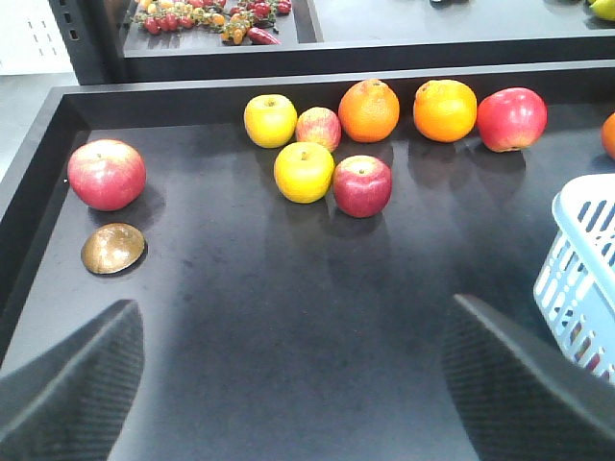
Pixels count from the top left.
Prompt: Does the basket at 575,282 appear on the right-hand side relative to the gripper?
Response: Yes

Prompt: In the direction the gripper is pointing, how far off is the basket at 575,282?
Response: 276 millimeters

